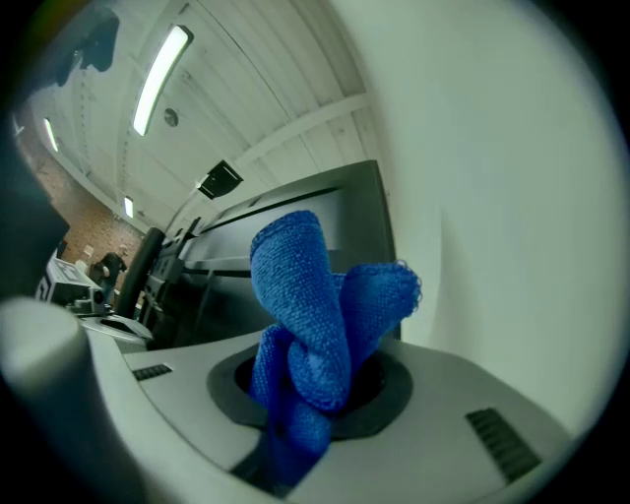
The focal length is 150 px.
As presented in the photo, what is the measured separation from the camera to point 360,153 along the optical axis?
51.79 inches

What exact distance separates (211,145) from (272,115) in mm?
861

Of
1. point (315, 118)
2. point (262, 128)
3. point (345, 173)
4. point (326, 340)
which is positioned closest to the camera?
point (326, 340)

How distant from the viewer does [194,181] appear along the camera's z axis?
180.9 centimetres

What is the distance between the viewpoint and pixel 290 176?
168.7 cm

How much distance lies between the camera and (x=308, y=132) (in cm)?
120.7

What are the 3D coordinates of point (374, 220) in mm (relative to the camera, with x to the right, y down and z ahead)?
(67, -35, 158)

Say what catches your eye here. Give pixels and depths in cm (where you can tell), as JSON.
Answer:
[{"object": "screen", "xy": [356, 219], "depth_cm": 16.4}, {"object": "cloth", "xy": [317, 316]}]

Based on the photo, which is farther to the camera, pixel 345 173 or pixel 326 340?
pixel 345 173

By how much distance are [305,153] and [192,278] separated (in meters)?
1.58

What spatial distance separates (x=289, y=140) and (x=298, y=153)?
166mm

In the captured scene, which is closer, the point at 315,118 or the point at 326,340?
the point at 326,340

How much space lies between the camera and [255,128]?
1.19m

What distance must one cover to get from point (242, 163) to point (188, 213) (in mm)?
2161

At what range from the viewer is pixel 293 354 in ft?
0.21

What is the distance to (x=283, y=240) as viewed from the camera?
60 millimetres

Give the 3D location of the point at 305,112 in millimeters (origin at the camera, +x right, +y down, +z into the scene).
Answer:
(-80, -1242, 1043)

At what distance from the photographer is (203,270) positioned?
27.6 centimetres
